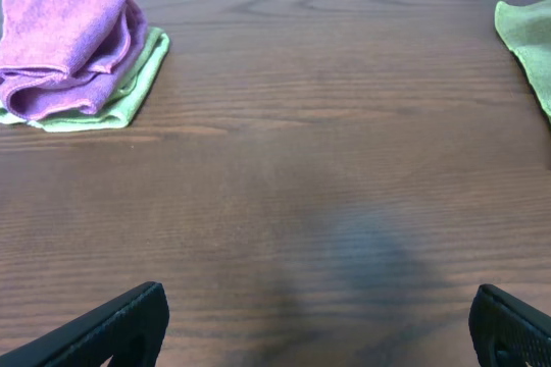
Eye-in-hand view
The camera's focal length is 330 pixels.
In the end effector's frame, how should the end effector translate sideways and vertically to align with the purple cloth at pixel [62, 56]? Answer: Left 19.9 cm, up 4.9 cm.
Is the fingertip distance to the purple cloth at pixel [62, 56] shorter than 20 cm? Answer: Nope.
